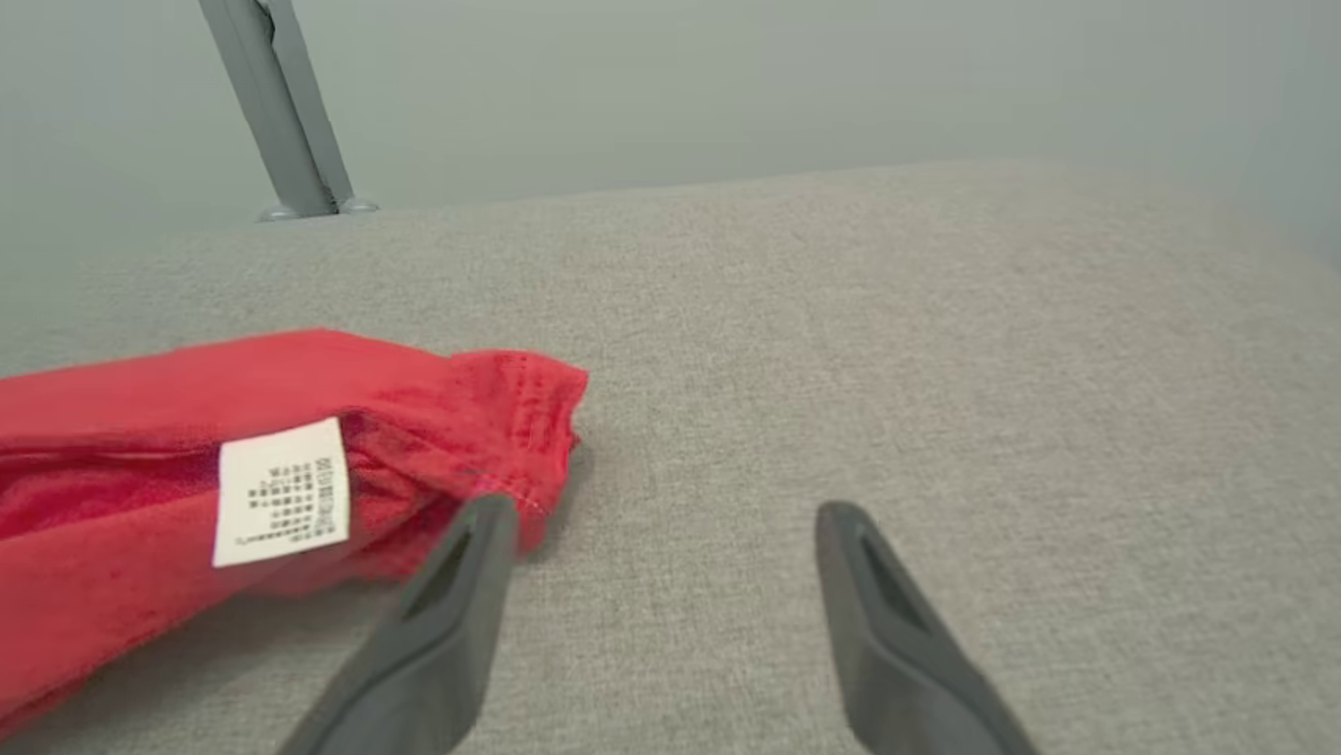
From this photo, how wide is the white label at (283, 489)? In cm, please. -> Approx. 2.6 centimeters.
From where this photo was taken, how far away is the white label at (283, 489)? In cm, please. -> Approx. 15.4 centimeters.
